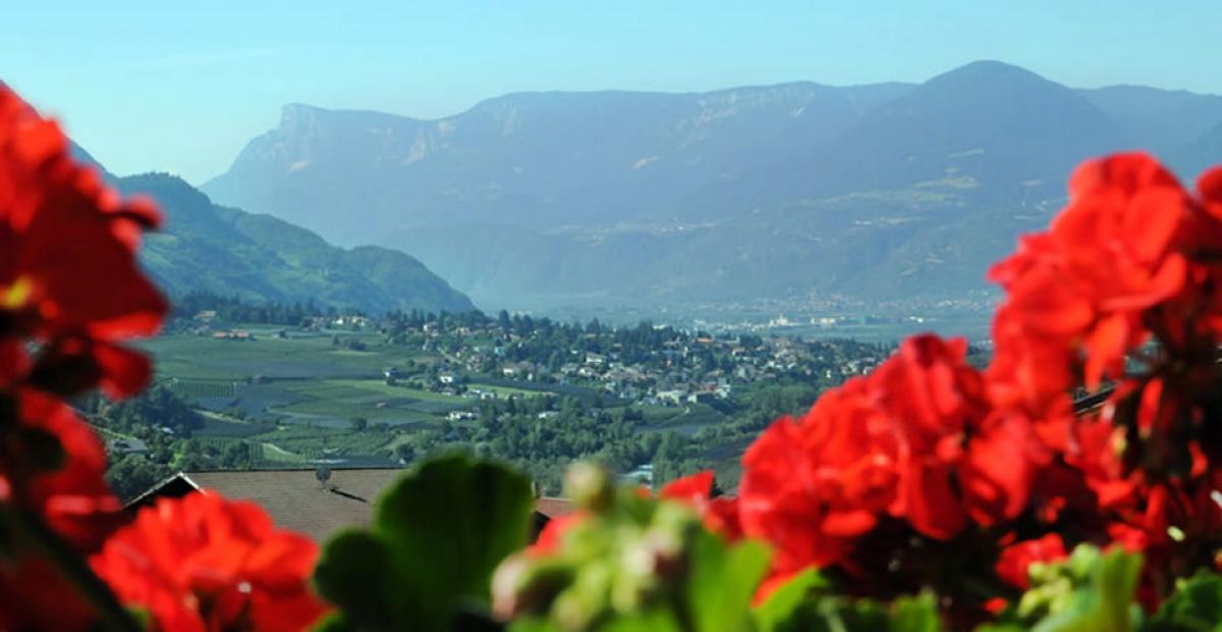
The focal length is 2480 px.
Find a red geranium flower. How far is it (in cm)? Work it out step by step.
Location: (1093, 274)
Edge pixels: (1016, 388), (1163, 169)
Apparent size = √((1163 - 1016)² + (388 - 169)²) = 264 px
Actual size ≈ 9.4 cm
Distance from the camera = focal length · actual size / apparent size = 2480 · 9.4 / 264 = 88.3 cm
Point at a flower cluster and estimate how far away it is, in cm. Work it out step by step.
Location: (888, 460)
Edge pixels: (739, 511), (1022, 418)
Apparent size = √((1022 - 739)² + (511 - 418)²) = 298 px
Actual size ≈ 10.6 cm
Distance from the camera = focal length · actual size / apparent size = 2480 · 10.6 / 298 = 88.2 cm
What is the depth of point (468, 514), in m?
0.877
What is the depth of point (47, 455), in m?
0.874
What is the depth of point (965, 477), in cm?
88.2
